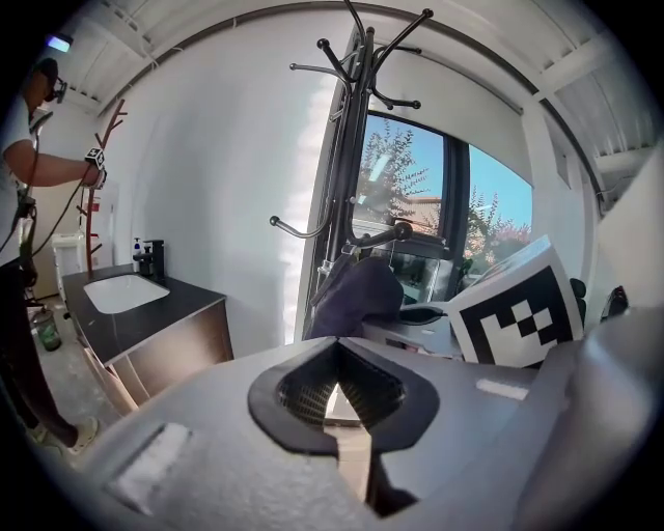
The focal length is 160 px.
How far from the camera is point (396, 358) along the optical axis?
75 mm

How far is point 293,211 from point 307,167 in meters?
0.16

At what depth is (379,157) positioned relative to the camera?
73.3 cm

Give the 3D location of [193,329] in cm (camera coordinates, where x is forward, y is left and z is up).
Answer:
(37.0, 43.8, -20.7)

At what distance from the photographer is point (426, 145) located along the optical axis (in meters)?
0.72

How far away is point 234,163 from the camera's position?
18.41 inches

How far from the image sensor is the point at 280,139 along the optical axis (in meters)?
0.46

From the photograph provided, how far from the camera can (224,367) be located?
6.1cm

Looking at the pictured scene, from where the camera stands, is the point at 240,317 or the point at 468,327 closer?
the point at 468,327

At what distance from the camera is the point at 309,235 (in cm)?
27.7

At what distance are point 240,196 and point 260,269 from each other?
0.894 feet

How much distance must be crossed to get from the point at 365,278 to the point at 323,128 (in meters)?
0.58

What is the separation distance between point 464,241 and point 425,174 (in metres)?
0.43

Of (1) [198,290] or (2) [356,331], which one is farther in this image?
(1) [198,290]

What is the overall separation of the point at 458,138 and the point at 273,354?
1.18 m

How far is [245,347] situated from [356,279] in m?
0.67

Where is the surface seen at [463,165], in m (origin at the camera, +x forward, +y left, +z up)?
(0.670, -0.755, 0.572)

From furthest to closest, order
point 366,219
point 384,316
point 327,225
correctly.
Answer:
point 366,219, point 327,225, point 384,316

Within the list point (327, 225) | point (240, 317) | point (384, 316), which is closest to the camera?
point (384, 316)

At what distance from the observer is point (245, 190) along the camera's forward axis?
0.48 meters

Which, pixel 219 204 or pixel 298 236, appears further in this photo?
pixel 219 204

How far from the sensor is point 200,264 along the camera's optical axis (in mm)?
520

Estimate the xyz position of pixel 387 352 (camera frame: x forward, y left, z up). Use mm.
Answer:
(83, -32, -53)
